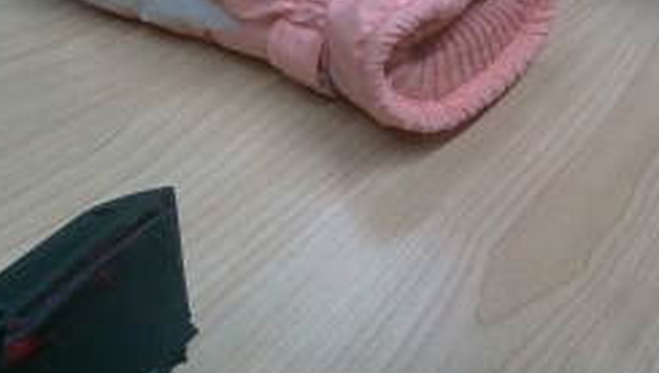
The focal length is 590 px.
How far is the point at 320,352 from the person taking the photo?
135mm

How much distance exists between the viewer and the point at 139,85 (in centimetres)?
21.7

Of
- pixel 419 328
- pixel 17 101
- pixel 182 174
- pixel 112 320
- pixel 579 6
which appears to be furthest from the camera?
pixel 579 6

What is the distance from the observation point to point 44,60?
231 millimetres

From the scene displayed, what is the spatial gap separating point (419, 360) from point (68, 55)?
17.9 cm

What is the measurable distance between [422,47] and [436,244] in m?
0.064

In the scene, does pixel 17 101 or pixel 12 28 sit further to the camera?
pixel 12 28

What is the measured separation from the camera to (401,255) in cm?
15.3

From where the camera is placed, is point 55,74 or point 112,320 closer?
point 112,320

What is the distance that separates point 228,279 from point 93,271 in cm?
8.0

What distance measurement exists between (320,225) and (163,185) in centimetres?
5.0

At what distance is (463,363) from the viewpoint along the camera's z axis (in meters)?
0.129

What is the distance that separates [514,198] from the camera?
6.47 inches

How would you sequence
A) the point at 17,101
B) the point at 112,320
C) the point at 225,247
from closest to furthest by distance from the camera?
1. the point at 112,320
2. the point at 225,247
3. the point at 17,101

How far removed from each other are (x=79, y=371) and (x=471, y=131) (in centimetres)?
14.4

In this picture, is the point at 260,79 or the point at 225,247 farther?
the point at 260,79

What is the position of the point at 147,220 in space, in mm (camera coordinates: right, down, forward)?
(-25, 5, 85)

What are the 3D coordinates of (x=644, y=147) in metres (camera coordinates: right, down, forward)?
(0.101, -0.013, 0.176)

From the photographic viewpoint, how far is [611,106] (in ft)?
0.630

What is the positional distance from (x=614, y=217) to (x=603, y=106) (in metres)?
0.053

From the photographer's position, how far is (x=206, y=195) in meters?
0.174

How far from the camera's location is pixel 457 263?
0.149 m

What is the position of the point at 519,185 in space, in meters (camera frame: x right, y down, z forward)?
(0.057, 0.000, 0.168)
